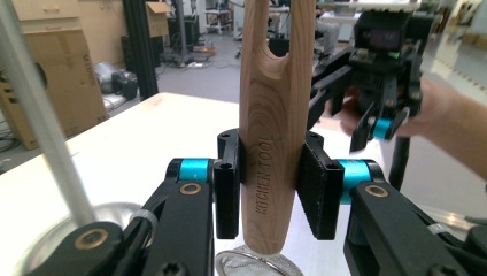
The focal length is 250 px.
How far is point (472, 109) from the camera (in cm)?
26.6
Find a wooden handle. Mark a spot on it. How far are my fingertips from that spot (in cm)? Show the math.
Where the fingertips would meet: at (266, 151), depth ≈ 11.2 cm
Wooden handle: at (275, 77), depth ≈ 8.1 cm
Ahead = object depth - fingertip depth = 8.1 - 11.2 = -3.1 cm
Right of the fingertips ≈ 0.0 cm
Down from the fingertips ≈ -2.6 cm
Distance = √(ahead² + right² + down²) = √((-3.1)² + 0.0² + (-2.6)²) = 4.0 cm
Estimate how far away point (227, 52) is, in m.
4.151
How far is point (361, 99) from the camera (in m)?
0.263
